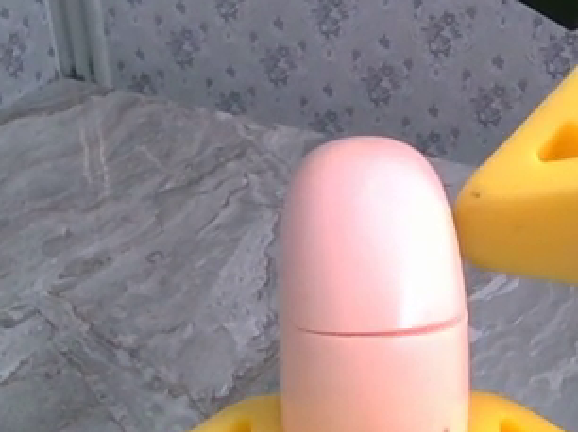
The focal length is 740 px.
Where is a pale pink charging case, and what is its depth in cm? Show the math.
Position in the image: (374, 342)
Opposite edges: (282, 342), (469, 342)
Span in the image = 469 - 282 = 187 px
True span: about 1.8 cm
Depth = focal length * true span / span in the image = 740 * 1.8 / 187 = 7.1 cm
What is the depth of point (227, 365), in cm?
47.4
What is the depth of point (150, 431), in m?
0.43
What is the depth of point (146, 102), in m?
0.77
